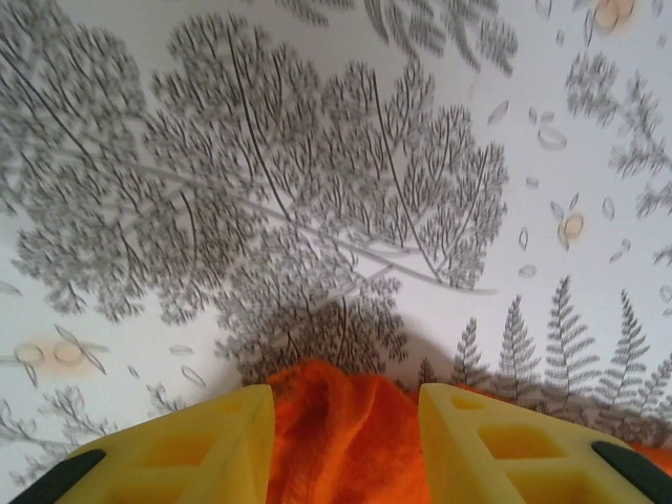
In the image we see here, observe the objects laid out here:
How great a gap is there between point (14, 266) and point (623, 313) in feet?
0.653

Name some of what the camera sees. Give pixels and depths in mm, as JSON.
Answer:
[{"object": "orange t-shirt", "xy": [341, 442], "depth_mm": 111}]

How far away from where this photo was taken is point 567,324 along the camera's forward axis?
0.151 meters

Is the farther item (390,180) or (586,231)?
(586,231)

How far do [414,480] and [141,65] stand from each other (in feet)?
0.430

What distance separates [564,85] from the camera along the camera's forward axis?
0.396ft

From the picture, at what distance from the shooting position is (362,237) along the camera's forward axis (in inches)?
4.72

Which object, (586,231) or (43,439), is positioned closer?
(43,439)

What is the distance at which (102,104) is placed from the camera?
9.4cm

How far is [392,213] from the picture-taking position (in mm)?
120

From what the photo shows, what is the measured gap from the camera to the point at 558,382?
0.159 m

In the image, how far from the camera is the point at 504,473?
2.23 inches

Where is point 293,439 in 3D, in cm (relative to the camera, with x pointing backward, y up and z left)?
(-11.5, -5.3, 1.3)

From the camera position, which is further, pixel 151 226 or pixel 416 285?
pixel 416 285

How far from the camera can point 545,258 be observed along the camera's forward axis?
13.9cm

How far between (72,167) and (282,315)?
0.066m

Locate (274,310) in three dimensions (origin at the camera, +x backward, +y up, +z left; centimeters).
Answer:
(-12.0, -1.7, 1.9)

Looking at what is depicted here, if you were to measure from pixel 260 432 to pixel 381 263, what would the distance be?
0.061 m
